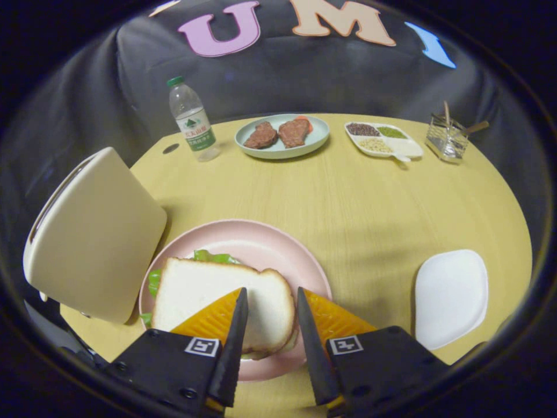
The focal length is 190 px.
1. Tell me how far into the scene the spot at (166, 157) sits, measured from the camera. In millimetres, please. Tell me briefly.
The spot at (166, 157) sits about 475 millimeters away.
2. In the actual world, the spot at (380, 202) is how far from the spot at (166, 157) in millimetres? Tell me briefly.
About 554 millimeters.
3. closer to camera: the spot at (290, 263) or the spot at (206, 191)? Tell me briefly.
The spot at (290, 263) is closer.
4. Quick one: depth of the spot at (346, 349) in millimetres? Tell me briefly.
Approximately 55 millimeters.
